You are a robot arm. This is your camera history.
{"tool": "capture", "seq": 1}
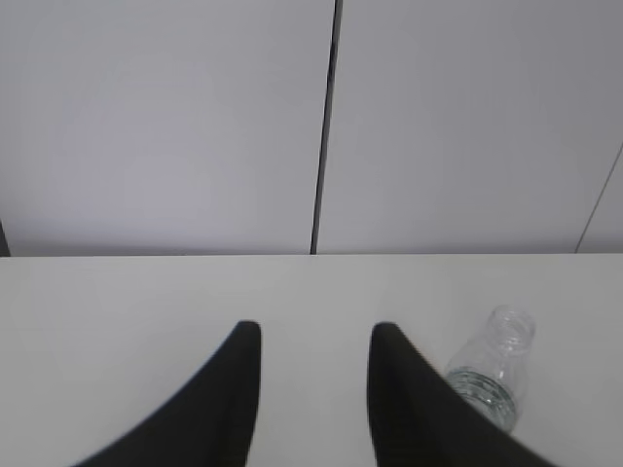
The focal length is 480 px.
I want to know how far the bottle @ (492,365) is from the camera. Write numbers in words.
thirty-three centimetres
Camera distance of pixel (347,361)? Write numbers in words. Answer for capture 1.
forty-nine centimetres
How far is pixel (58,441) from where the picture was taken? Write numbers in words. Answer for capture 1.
forty centimetres
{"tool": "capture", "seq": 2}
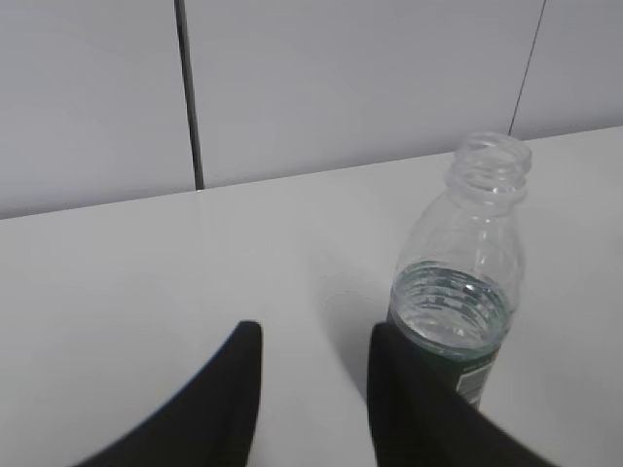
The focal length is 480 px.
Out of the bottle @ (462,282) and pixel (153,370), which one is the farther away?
pixel (153,370)
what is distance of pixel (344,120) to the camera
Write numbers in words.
fifty-one centimetres
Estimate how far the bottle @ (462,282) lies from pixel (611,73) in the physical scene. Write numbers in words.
fifty-six centimetres
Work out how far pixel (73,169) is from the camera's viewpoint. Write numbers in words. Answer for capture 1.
fifty-five centimetres
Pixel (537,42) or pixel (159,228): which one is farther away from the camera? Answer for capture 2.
pixel (537,42)
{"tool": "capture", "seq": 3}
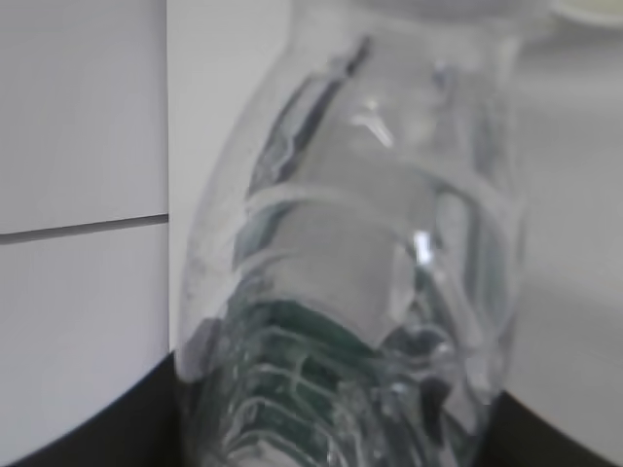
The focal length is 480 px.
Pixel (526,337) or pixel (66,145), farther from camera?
pixel (66,145)
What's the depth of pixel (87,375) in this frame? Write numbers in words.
forty-two centimetres
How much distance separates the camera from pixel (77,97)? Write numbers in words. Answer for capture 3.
thirty-six centimetres
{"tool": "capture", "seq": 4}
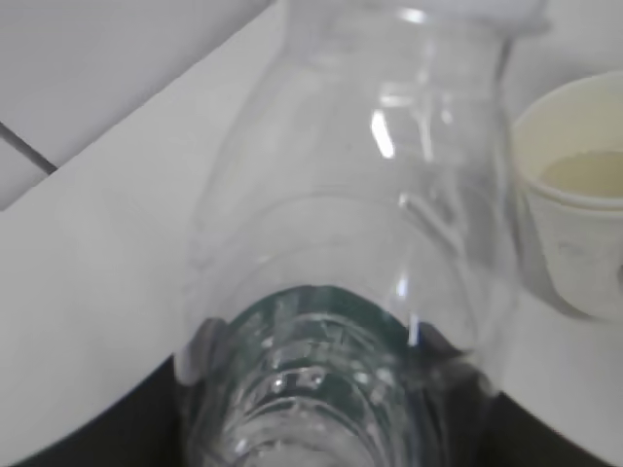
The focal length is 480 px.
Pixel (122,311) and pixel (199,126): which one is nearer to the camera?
pixel (122,311)
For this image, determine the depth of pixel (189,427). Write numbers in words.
nine centimetres
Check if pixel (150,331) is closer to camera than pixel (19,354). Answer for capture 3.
no
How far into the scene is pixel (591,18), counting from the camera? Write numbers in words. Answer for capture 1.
fifty-two centimetres
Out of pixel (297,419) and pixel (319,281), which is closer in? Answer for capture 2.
pixel (297,419)
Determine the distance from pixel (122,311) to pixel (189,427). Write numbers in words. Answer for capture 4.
twenty-four centimetres
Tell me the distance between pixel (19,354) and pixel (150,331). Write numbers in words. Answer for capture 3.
eleven centimetres
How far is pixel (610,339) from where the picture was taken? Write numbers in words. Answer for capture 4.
twenty-two centimetres
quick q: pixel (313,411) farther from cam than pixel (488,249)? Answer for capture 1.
no
